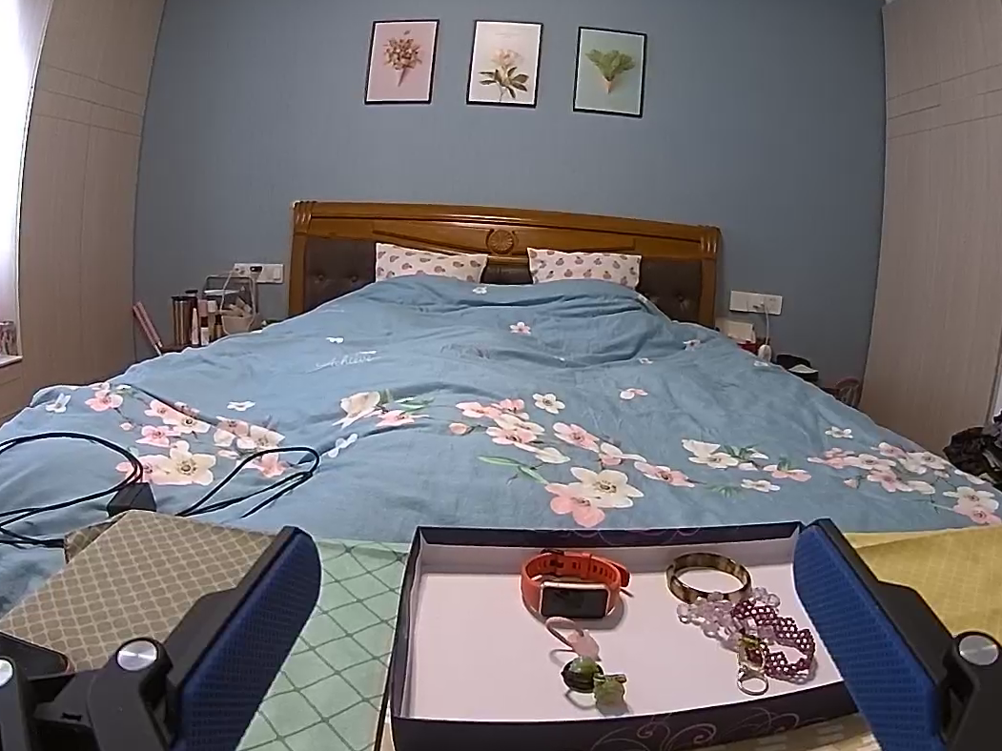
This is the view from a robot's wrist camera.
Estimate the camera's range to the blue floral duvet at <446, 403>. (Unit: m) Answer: 0.902 meters
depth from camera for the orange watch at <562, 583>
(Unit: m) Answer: 0.338 meters
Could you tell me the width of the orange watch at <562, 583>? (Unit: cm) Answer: 6.6 centimeters
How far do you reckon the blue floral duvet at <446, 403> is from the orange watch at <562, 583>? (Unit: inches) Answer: 23.4 inches
